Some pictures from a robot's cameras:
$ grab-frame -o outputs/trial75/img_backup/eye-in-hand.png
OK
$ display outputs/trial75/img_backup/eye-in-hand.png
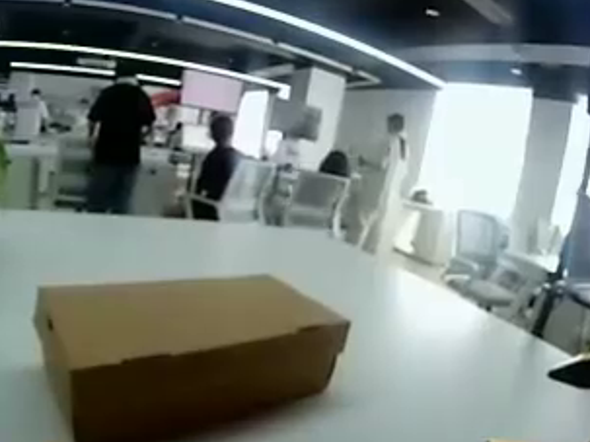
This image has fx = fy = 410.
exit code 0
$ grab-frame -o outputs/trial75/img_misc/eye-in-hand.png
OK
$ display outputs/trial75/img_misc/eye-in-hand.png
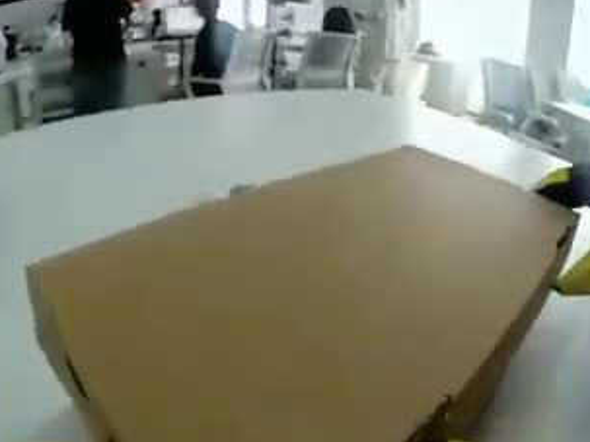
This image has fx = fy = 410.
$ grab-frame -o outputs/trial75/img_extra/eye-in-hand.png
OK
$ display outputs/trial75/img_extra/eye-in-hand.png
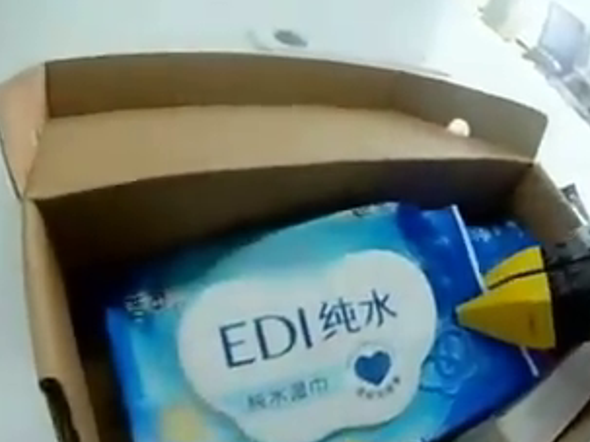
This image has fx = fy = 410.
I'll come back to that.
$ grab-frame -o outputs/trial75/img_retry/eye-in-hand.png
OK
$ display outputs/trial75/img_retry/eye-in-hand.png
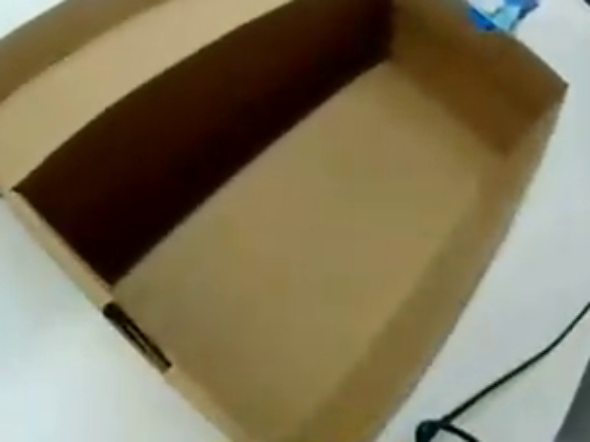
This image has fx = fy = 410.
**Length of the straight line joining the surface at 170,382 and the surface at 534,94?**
29 cm

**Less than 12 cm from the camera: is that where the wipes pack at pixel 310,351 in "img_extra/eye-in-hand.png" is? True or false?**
false

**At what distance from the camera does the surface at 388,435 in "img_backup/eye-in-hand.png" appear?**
38 cm

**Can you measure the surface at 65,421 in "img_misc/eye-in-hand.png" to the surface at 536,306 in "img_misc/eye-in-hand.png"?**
25 cm

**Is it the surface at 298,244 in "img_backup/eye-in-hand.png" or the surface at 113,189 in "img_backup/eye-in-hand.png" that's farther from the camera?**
the surface at 113,189 in "img_backup/eye-in-hand.png"

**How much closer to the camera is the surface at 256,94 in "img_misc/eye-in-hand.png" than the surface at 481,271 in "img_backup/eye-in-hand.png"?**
174 cm

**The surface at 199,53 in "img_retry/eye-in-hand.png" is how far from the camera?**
18 cm

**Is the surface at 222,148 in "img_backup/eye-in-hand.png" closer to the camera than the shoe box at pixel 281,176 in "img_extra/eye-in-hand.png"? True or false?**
false

